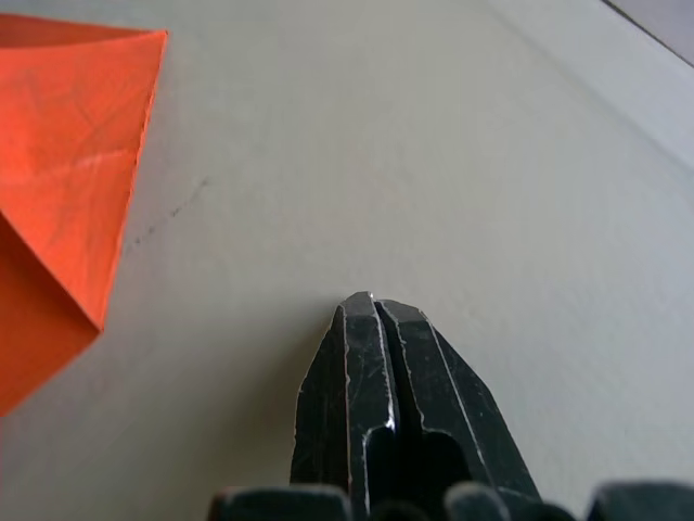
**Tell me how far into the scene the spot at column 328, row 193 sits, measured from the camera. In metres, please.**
Roughly 0.118m.

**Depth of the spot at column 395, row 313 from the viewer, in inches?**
Approximately 3.4in.

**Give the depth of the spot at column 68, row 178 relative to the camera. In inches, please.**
Close to 4.0in.

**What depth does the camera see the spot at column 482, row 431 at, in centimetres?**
The depth is 5.9cm.

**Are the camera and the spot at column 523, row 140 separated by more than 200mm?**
No.

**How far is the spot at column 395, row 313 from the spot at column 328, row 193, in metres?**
Roughly 0.046m in a straight line.

